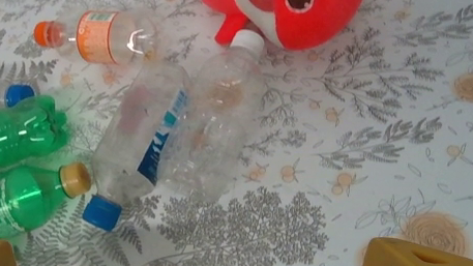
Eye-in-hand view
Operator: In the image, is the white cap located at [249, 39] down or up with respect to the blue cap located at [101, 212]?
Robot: Up.
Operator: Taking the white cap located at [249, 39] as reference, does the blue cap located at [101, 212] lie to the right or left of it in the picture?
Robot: Left.
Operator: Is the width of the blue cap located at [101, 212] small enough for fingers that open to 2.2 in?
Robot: Yes.
